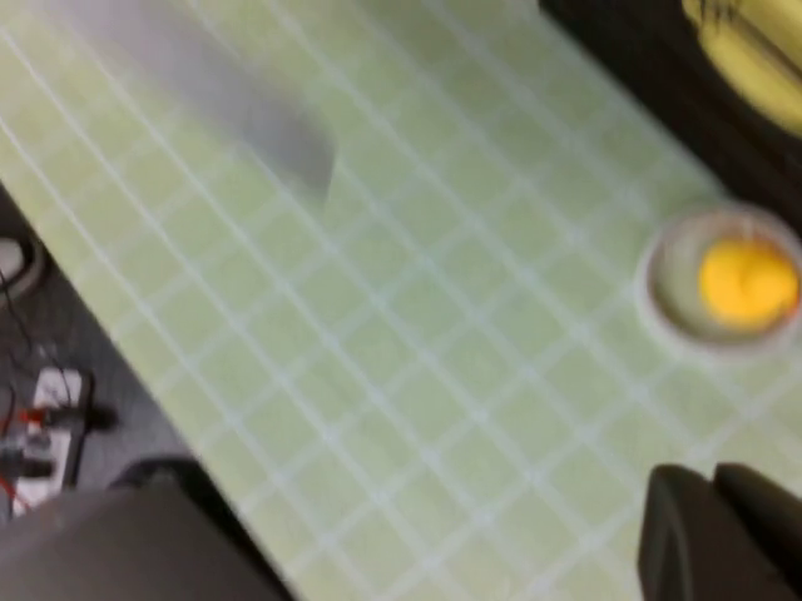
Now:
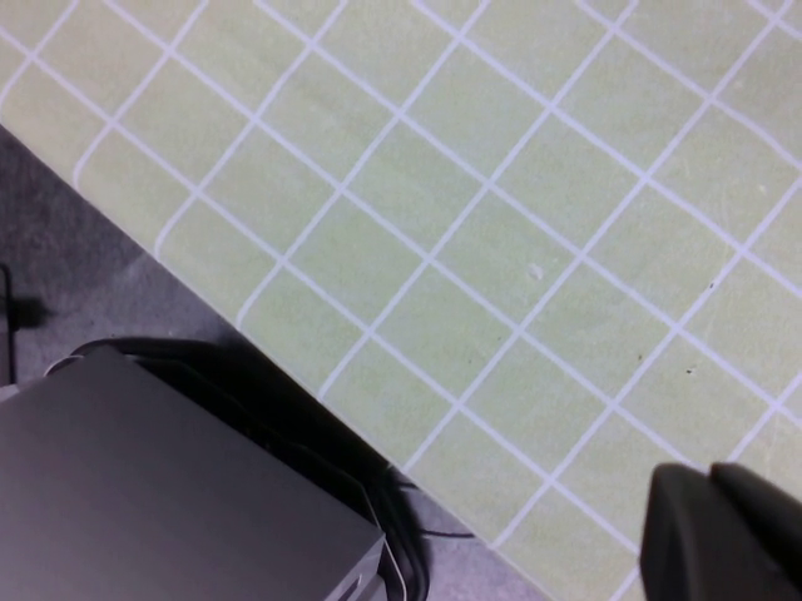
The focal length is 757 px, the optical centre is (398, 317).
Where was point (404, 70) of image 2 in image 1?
[439, 427]
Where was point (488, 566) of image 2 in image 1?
out of view
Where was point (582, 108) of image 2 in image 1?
[559, 481]
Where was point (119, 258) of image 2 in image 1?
hidden
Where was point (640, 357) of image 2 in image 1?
out of view
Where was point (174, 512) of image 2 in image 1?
out of view
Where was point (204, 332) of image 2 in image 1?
hidden
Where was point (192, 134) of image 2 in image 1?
[285, 440]
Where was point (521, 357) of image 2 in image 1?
out of view
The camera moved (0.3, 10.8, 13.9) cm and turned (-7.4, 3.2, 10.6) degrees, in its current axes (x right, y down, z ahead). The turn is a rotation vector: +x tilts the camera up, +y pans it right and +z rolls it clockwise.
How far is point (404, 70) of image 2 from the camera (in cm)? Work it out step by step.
Same point in image 1: (439, 427)
Lens distortion: small
Corrected for the turn = (439, 427) rotated by (7.4, -3.2, -10.6) degrees = (407, 323)
Parallax in y = 323 - 70 = 253 px
Pixels from centre = 323 - 317 = 6 px
Depth = (focal length * move down - pixels from centre * move ahead) / parallax = (757 * 10.8 - 6 * 13.9) / 253 = (8175.6 - 83.4) / 253 = 8092.2 / 253 = 32.0 cm
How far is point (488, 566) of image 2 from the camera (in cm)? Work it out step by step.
Same point in image 1: out of view, so can't triangulate
Depth ~ 108.4 cm
